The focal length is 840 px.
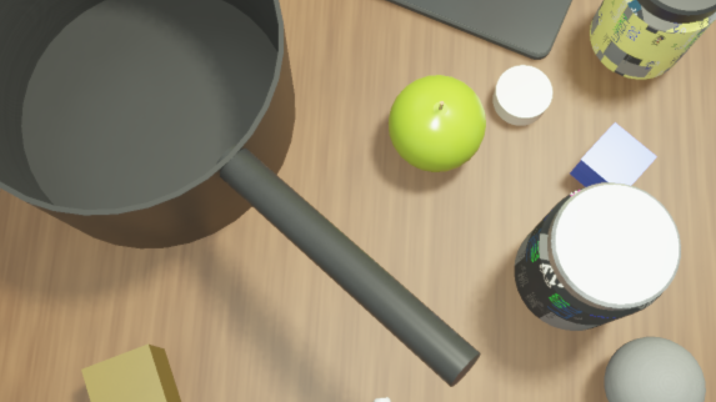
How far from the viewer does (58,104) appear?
0.583 metres

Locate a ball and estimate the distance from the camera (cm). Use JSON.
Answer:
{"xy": [655, 385], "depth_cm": 48.4}

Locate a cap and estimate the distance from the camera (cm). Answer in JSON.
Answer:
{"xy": [522, 95], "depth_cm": 56.6}

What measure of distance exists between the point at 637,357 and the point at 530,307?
0.236ft

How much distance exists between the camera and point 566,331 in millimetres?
546

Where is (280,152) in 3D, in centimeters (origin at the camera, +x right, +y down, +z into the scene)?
(-5.1, -3.1, 54.9)

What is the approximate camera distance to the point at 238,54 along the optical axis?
590mm

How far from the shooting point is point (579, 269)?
0.447 metres

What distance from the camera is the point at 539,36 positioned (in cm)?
58.6

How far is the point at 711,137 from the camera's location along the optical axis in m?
0.576

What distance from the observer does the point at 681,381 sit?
484 millimetres

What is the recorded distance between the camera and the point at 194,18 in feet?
1.959

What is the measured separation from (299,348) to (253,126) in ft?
0.531

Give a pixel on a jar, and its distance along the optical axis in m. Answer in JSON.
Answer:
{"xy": [662, 0], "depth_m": 0.492}

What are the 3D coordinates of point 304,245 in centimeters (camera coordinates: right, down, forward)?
(-2.8, 2.3, 43.6)

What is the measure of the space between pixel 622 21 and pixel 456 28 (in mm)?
116
